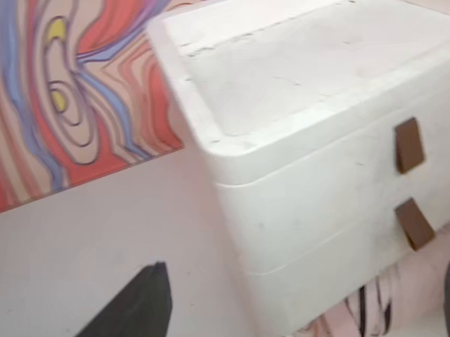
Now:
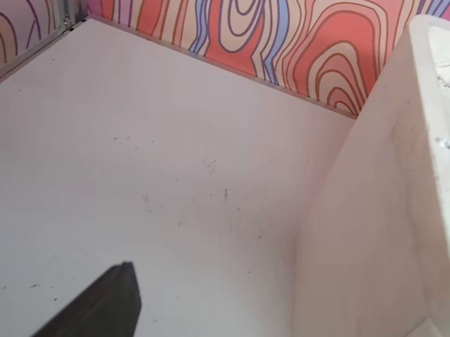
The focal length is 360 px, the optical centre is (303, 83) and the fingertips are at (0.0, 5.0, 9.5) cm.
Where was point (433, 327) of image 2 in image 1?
[217, 184]
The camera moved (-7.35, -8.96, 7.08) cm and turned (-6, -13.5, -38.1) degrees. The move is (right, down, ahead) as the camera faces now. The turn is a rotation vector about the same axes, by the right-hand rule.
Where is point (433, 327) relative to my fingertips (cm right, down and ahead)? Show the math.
In image 1: (217, 184)
Lens distortion: small
Without the rotation = (217, 184) rotated by (6, 13.5, 38.1) degrees = (269, 100)
Shift in y = 100 - 327 = -227 px
Pixels from centre = 100 - 83 = 17 px
Depth = (focal length * move down - pixels from centre * move ahead) / shift = (360 * (-8.96) - 17 * 7.08) / (-227) = (-3225.6 - 120.36) / (-227) = -3345.96 / (-227) = 14.7 cm
Right of the camera ≈ 5.3 cm
Down from the camera ≈ 9.3 cm
Offset = (right, down, depth) - fingertips = (5.3, 9.3, 14.7) - (0.0, 5.0, 9.5) = (5.3, 4.3, 5.2) cm
Between the fingers? no
